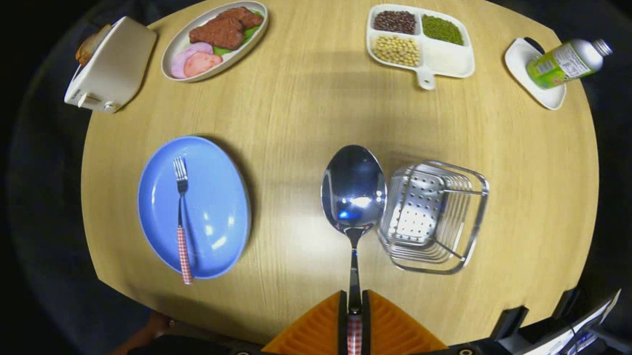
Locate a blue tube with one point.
I can't answer that: there isn't a blue tube in the photo.
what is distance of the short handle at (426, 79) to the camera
That's 10.1 in.
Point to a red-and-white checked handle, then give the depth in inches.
(184, 254), 10.7 in
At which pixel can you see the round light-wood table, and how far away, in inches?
(312, 108), 11.5 in
